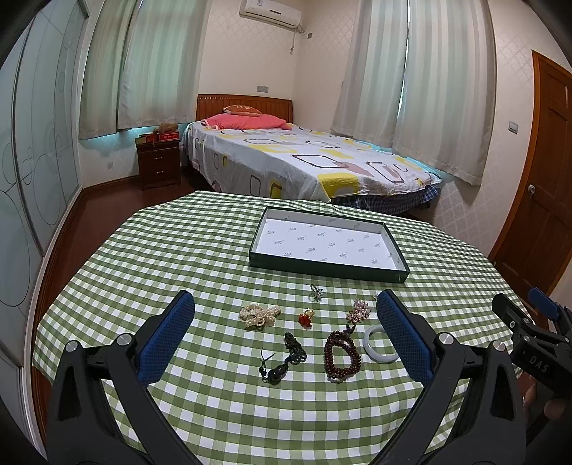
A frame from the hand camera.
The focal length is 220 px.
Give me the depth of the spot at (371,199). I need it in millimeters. ~978 mm.
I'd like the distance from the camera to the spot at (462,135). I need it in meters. ~1.206 m.
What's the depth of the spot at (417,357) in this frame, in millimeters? ~66 mm.
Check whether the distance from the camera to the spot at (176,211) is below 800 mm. Yep.
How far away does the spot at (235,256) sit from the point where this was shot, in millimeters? ~440 mm.
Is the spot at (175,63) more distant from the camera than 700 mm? Yep.
